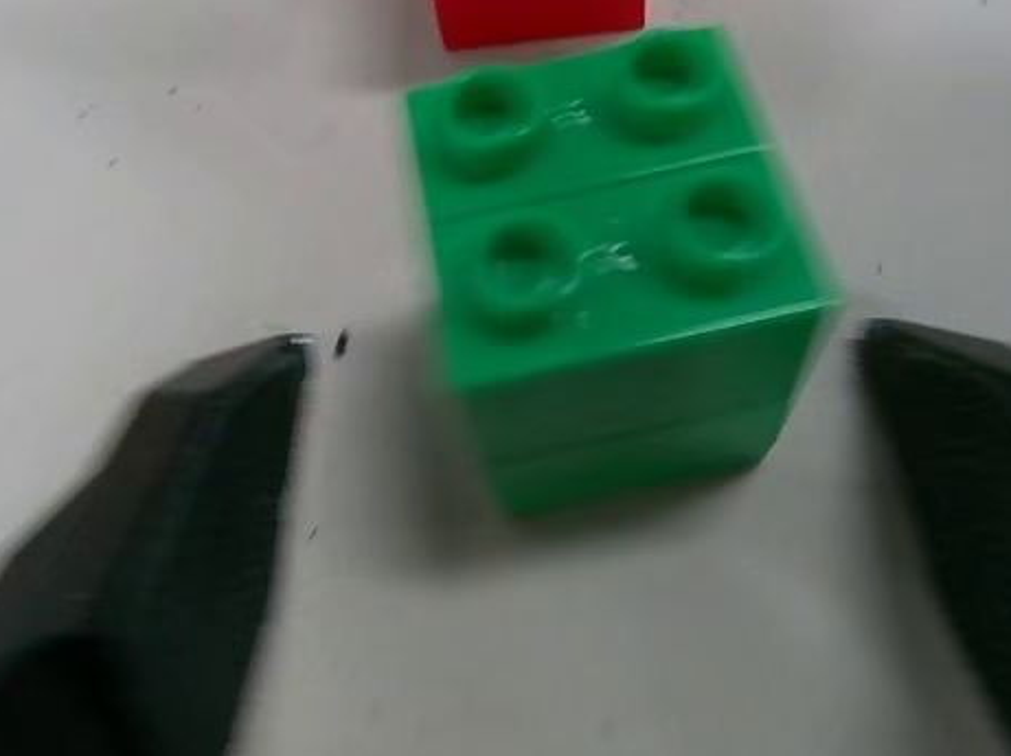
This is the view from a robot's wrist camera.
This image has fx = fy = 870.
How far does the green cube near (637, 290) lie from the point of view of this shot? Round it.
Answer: about 7 centimeters
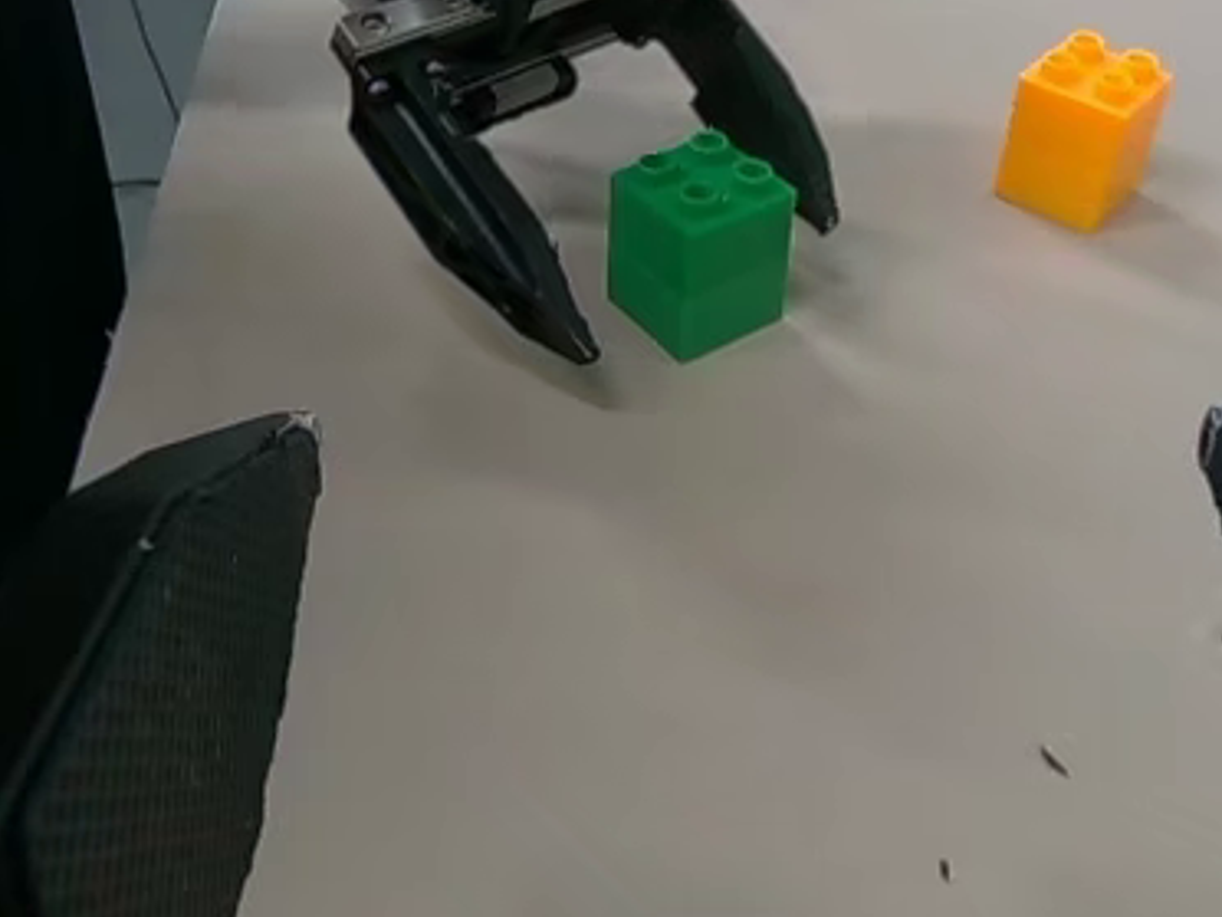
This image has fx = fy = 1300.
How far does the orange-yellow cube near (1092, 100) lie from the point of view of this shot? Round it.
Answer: about 32 centimeters
